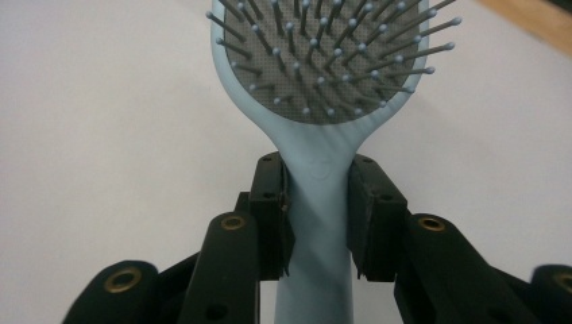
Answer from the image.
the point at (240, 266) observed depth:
5.6 cm.
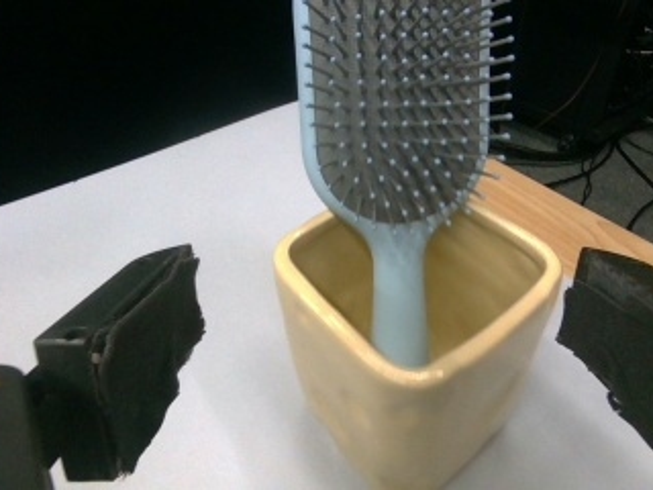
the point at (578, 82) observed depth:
134.0 cm.
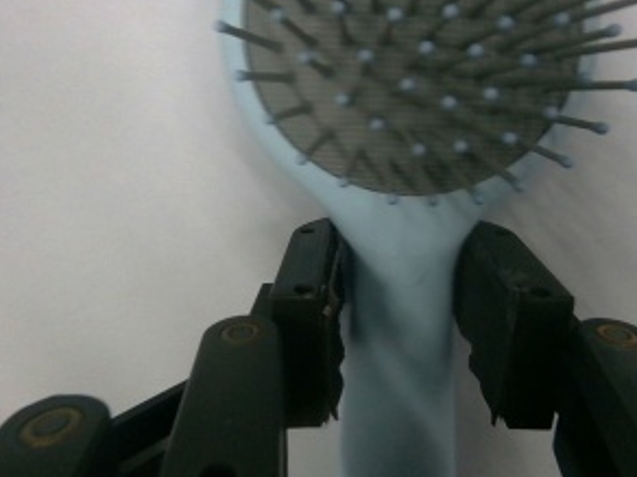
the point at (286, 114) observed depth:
7.4 cm.
